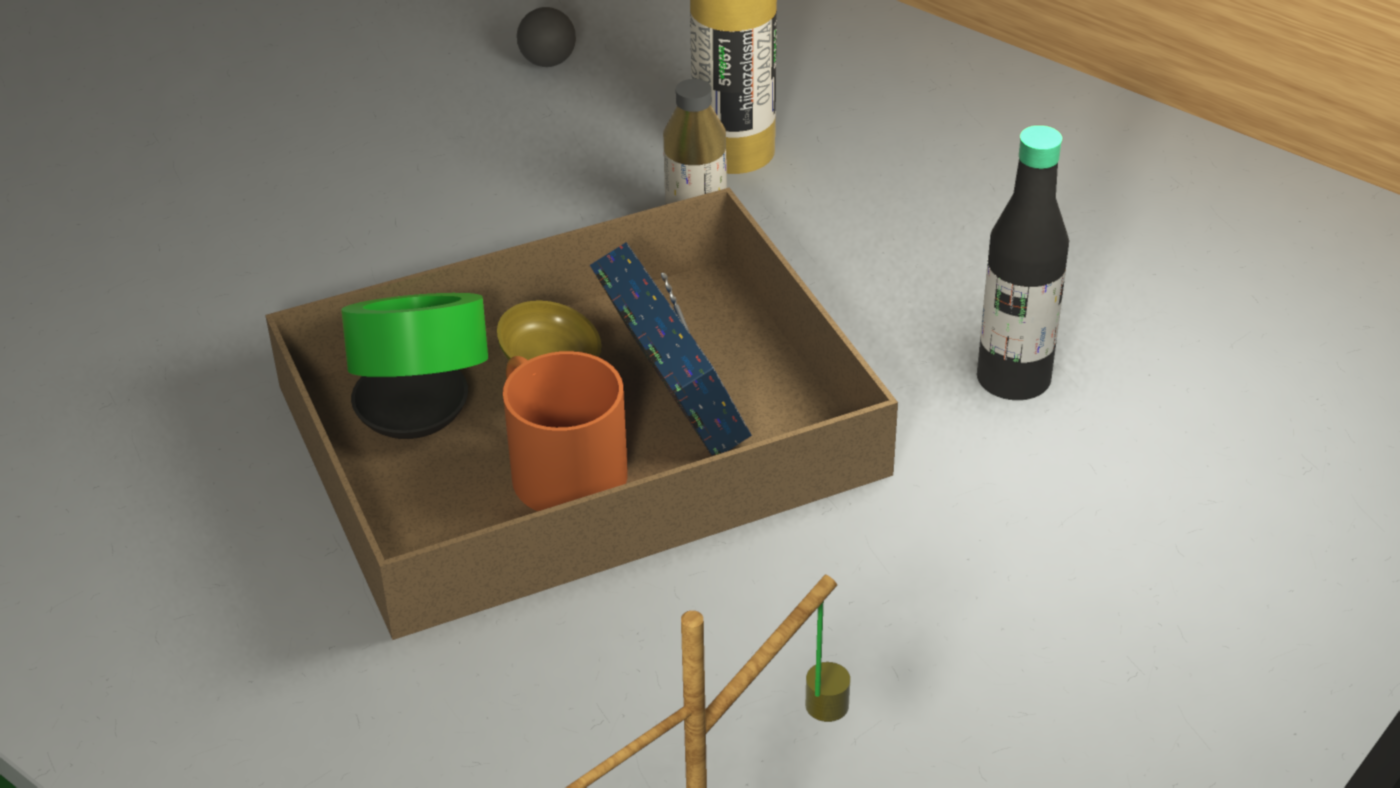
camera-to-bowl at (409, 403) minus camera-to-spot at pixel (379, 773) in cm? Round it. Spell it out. twenty-seven centimetres
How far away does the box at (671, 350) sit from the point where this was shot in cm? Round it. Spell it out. one hundred fifty-five centimetres
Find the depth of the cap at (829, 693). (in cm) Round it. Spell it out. one hundred nineteen centimetres
